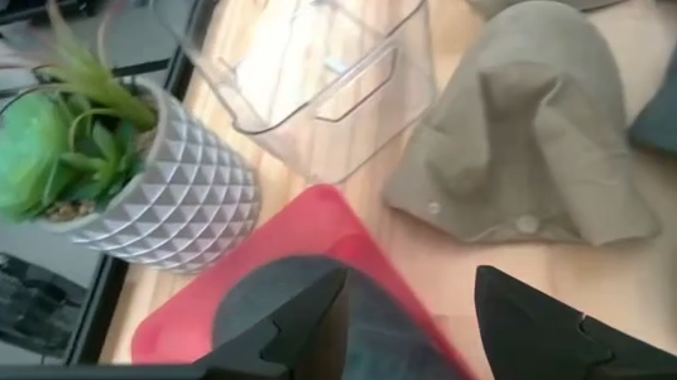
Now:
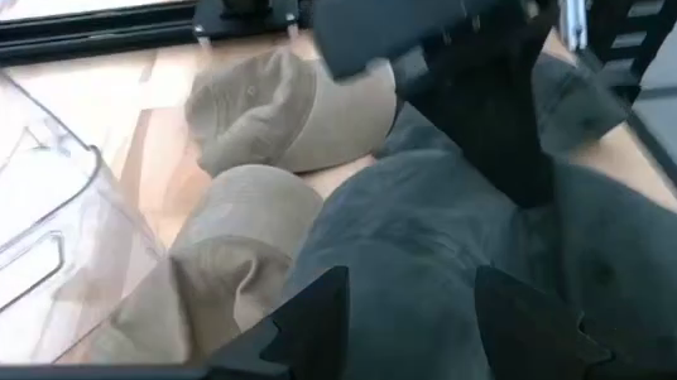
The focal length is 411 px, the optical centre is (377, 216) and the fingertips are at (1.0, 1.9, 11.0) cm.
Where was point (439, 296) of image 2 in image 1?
out of view
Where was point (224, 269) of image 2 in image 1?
[530, 84]
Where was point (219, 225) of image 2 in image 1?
[515, 52]
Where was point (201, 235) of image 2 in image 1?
[497, 60]
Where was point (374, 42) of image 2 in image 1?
out of view
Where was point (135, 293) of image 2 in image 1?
[447, 101]
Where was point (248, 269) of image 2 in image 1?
[553, 85]
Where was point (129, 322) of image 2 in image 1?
[441, 124]
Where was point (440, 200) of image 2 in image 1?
out of view
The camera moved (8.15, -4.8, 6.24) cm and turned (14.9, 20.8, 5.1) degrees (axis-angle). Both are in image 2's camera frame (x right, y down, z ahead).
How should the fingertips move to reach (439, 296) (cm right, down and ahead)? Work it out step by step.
Same point in image 1: out of view, so can't triangulate
Depth ~ 14.6 cm
Right of the camera = (x - centre x) * depth / focal length = (439 - 377) * 14.6 / 411 = 2.2 cm
Down from the camera = (y - centre y) * depth / focal length = (296 - 216) * 14.6 / 411 = 2.8 cm
Offset = (right, down, depth) - fingertips = (2.2, 2.8, 14.6) - (1.0, 1.9, 11.0) = (1.2, 0.9, 3.6) cm
Between the fingers? no
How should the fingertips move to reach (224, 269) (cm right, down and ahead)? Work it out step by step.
Same point in image 1: (530, 84)
Lens distortion: small
With the camera's turn undone = (530, 84) rotated by (-14.9, -20.8, -5.1) degrees = (364, 195)
Shift in x = 364 - 224 = 140 px
Pixels from centre = 364 - 377 = -13 px
Depth = (focal length * move right - pixels from centre * move ahead) / shift = (411 * 8.15 - (-13) * 6.24) / 140 = (3349.65 - (-81.12)) / 140 = 3430.77 / 140 = 24.5 cm
Right of the camera = (x - centre x) * depth / focal length = (224 - 377) * 24.5 / 411 = -9.1 cm
Down from the camera = (y - centre y) * depth / focal length = (269 - 216) * 24.5 / 411 = 3.2 cm
Offset = (right, down, depth) - fingertips = (-9.1, 3.2, 24.5) - (1.0, 1.9, 11.0) = (-10.1, 1.3, 13.5) cm
Between the fingers? no
